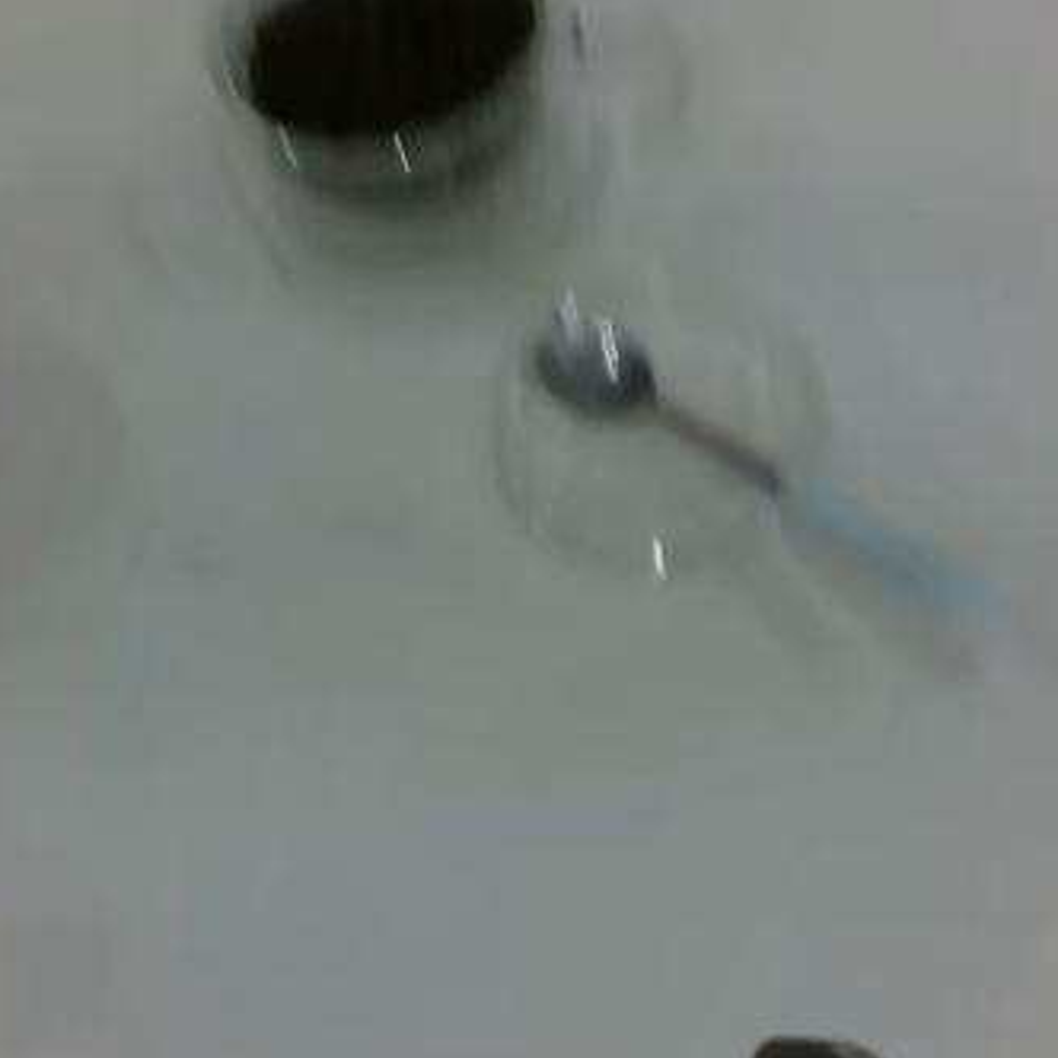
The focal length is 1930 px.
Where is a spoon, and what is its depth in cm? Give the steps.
Location: (591, 361)
Opposite edges: (542, 330), (947, 613)
Apparent size = √((947 - 542)² + (613 - 330)²) = 494 px
Physical size ≈ 12.7 cm
Depth = focal length × physical size / apparent size = 1930 × 12.7 / 494 = 49.6 cm
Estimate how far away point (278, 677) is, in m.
0.479
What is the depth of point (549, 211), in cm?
52.3
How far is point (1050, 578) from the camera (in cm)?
45.9
